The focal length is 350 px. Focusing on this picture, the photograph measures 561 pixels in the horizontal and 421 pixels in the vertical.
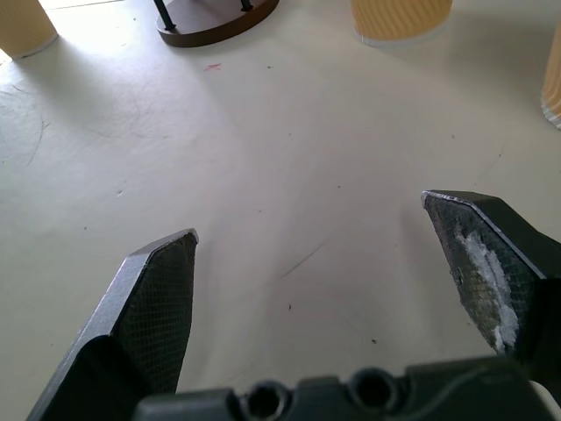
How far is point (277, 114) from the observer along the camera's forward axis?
175 mm

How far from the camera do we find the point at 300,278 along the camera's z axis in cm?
11.8

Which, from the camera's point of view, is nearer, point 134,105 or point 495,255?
point 495,255

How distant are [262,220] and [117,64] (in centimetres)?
20.0

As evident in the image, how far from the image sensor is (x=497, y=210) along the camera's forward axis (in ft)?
0.239

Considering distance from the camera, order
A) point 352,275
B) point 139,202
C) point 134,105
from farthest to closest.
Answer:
point 134,105
point 139,202
point 352,275

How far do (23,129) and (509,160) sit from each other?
0.276 m

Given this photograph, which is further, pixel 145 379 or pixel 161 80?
pixel 161 80

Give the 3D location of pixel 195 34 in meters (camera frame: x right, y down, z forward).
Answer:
(-0.055, -0.121, 0.237)

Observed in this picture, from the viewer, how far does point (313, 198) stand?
0.449ft

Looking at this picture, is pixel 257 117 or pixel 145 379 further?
pixel 257 117

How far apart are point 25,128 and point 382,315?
249 mm

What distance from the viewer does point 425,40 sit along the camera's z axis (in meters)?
0.187

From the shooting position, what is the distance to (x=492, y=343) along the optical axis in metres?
0.071

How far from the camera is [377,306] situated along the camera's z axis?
105 mm

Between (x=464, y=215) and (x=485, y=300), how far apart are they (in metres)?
0.019

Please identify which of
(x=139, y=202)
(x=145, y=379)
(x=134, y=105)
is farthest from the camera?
(x=134, y=105)

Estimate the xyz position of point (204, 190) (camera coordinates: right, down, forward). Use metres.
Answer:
(-0.032, -0.009, 0.153)

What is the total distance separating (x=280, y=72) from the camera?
19.8 centimetres

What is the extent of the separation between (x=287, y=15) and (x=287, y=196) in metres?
0.165

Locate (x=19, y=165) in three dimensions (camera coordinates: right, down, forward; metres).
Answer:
(-0.151, -0.026, 0.202)

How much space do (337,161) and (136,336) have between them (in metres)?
0.106

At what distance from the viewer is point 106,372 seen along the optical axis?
0.060 meters
